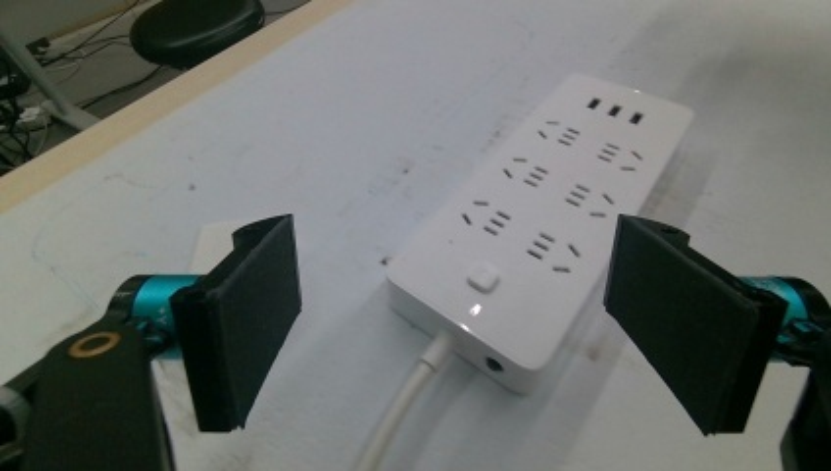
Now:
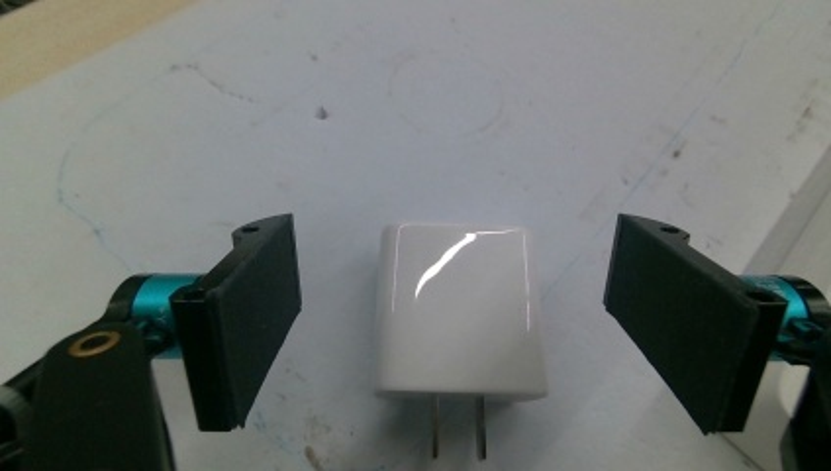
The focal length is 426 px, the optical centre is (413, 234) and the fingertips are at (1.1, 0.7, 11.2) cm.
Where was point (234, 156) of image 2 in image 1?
[137, 218]
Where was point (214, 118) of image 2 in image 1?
[128, 200]
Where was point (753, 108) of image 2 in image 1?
[462, 137]
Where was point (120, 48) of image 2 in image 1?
[76, 173]
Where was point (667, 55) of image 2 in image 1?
[412, 116]
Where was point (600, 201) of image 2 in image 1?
[352, 204]
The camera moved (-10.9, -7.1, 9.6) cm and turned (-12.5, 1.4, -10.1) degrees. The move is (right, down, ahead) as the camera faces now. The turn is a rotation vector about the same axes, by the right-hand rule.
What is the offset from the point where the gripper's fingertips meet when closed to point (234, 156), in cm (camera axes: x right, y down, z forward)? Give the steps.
Match in image 1: (137, 218)
Lens distortion: small
Corrected for the turn = (137, 218) rotated by (12.5, -1.4, 10.1) degrees = (125, 69)
Shift in x = 125 - 234 = -109 px
Pixels from centre = 125 - 413 = -288 px
Depth = (focal length * move right - pixels from centre * move ahead) / shift = (426 * (-10.9) - (-288) * 9.6) / (-109) = (-4643.4 - (-2764.8)) / (-109) = -1878.6 / (-109) = 17.2 cm
Right of the camera = (x - centre x) * depth / focal length = (234 - 413) * 17.2 / 426 = -7.2 cm
Down from the camera = (y - centre y) * depth / focal length = (156 - 234) * 17.2 / 426 = -3.1 cm
From the fingertips = (right, down, depth) - fingertips = (-7.2, -3.1, 17.2) - (1.1, 0.7, 11.2) = (-8.3, -3.8, 6.0) cm
Would the fingertips close on that exact spot? no
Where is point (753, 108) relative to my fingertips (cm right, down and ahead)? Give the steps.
Match in image 1: (462, 137)
Lens distortion: small
Corrected for the turn = (462, 137) rotated by (12.5, -1.4, 10.1) degrees = (481, 44)
Shift in x = 481 - 753 = -272 px
Pixels from centre = 481 - 413 = 68 px
Depth = (focal length * move right - pixels from centre * move ahead) / shift = (426 * (-10.9) - 68 * 9.6) / (-272) = (-4643.4 - 652.8) / (-272) = -5296.2 / (-272) = 19.5 cm
Right of the camera ~ 15.8 cm
Down from the camera ~ -5.8 cm
From the fingertips = (right, down, depth) - fingertips = (15.8, -5.8, 19.5) - (1.1, 0.7, 11.2) = (14.7, -6.5, 8.3) cm
Would the fingertips close on that exact spot? no
